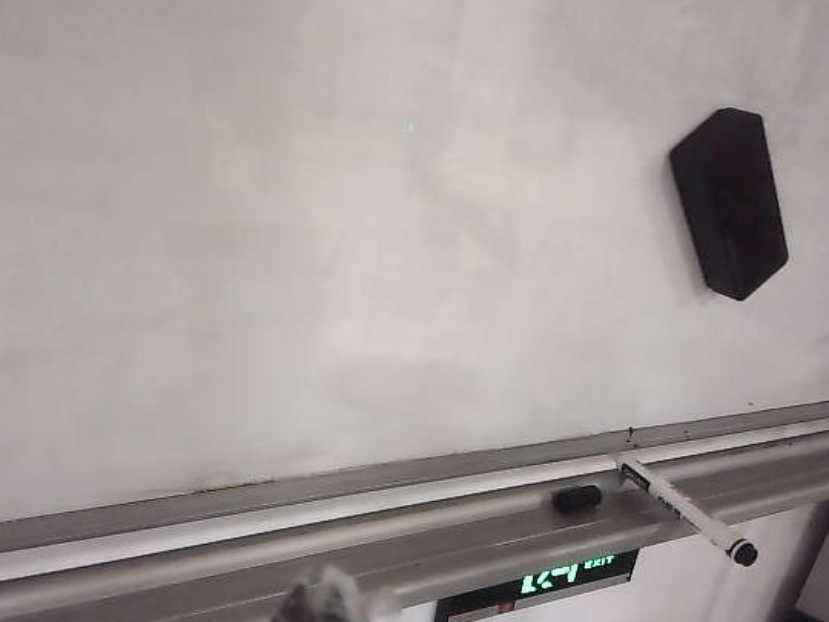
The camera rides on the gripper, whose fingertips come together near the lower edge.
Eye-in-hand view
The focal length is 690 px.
State the distance between the gripper fingertips and the whiteboard seen at column 231, row 221. (in cm) Just the number.
Answer: 25.2
